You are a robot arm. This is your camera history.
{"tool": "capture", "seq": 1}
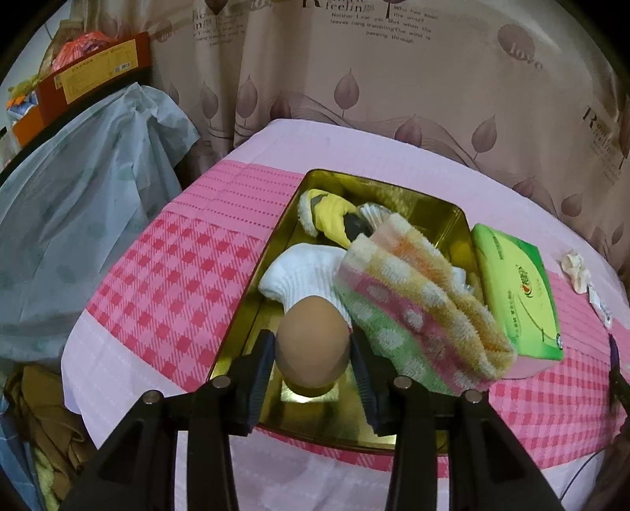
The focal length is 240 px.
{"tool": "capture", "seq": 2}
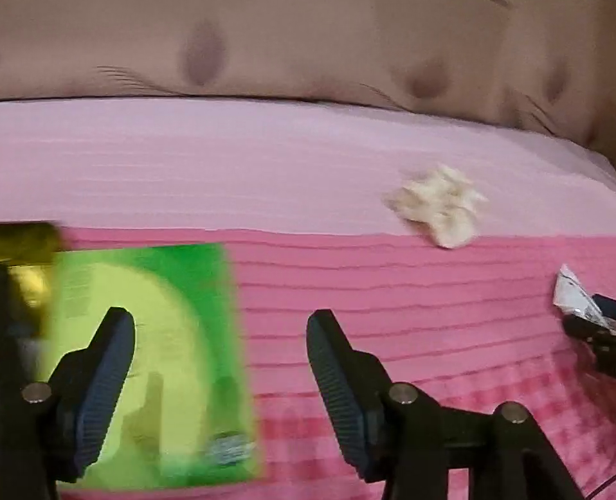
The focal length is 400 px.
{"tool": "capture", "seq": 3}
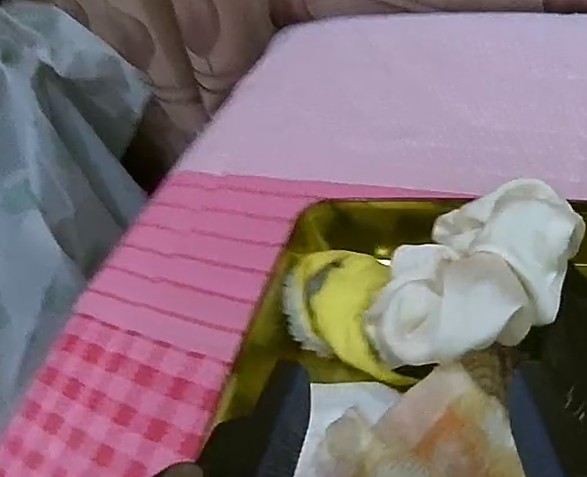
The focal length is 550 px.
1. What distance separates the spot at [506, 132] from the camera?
Somewhere near 32.0 centimeters.
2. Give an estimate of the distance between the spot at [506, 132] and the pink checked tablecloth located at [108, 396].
I'd say 29.4 centimeters.
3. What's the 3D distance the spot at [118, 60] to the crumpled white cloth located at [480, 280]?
Just about 69.2 centimeters.
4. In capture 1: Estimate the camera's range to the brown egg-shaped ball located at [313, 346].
Estimated at 10.0 centimeters.
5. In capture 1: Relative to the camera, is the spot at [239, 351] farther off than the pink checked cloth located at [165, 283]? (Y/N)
N.
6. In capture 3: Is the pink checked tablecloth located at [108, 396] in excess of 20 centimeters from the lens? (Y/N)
Y.
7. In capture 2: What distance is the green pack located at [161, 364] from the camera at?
Roughly 16.5 centimeters from the viewpoint.
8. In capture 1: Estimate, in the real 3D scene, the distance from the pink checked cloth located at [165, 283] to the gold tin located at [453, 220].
Looks like 30.7 centimeters.
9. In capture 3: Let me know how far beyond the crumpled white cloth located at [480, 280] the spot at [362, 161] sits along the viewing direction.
18.5 centimeters farther.
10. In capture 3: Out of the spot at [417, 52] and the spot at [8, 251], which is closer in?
The spot at [417, 52] is nearer.
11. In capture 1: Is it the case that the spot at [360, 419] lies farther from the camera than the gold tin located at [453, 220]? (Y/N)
N.
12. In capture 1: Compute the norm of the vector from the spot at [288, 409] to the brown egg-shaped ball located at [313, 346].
8.3 centimeters or so.
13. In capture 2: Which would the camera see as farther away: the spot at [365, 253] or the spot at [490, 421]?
The spot at [365, 253], I'd say.
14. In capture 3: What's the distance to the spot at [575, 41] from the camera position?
Roughly 35.5 centimeters from the viewpoint.
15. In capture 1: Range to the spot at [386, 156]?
36.6 centimeters.
